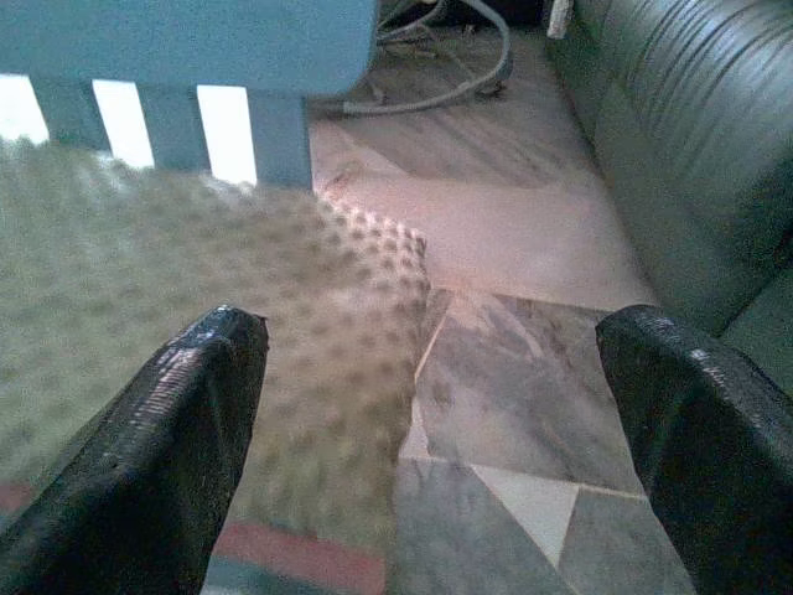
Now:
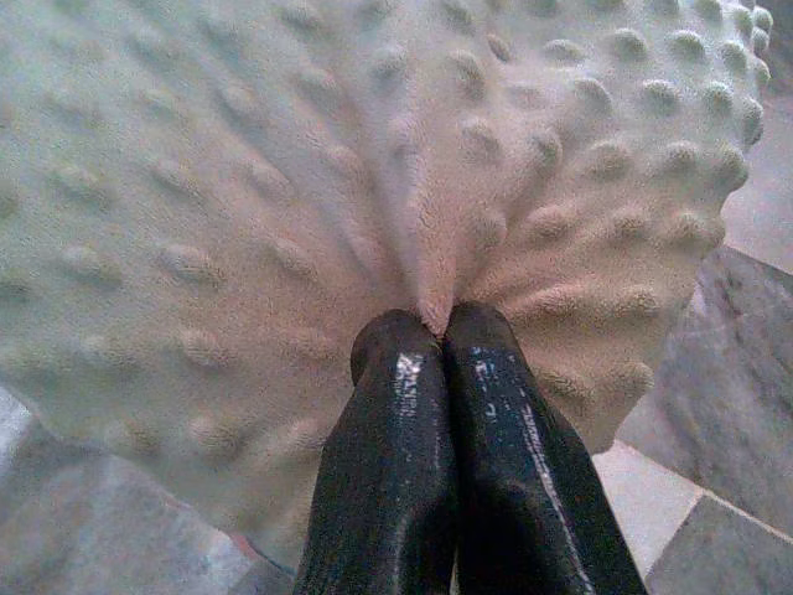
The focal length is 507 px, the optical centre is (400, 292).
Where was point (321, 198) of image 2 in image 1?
hidden
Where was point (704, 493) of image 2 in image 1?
[579, 487]
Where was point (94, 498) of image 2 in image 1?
out of view
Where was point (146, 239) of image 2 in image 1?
hidden
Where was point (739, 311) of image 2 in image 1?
[564, 345]
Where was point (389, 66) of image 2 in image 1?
hidden
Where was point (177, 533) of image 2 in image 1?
out of view
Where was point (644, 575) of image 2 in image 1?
[556, 565]
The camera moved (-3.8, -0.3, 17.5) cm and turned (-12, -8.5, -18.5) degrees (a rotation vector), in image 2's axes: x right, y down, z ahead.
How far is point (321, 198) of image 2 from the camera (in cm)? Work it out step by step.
Match in image 1: hidden, so can't triangulate
Estimated depth ≈ 11.0 cm
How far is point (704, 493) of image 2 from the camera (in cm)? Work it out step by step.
Match in image 1: (579, 487)
Lens distortion: small
Corrected for the turn = (579, 487) rotated by (12, 8.5, 18.5) degrees = (597, 438)
Disparity in x = 597 − 704 = -107 px
Pixels from centre = 597 − 400 = 197 px
Depth = (focal length × move right − pixels from centre × move ahead) ÷ disparity = (507 × (-3.8) − 197 × 17.5) ÷ (-107) = (-1926.6 − 3447.5) ÷ (-107) = -5374.1 ÷ (-107) = 50.2 cm
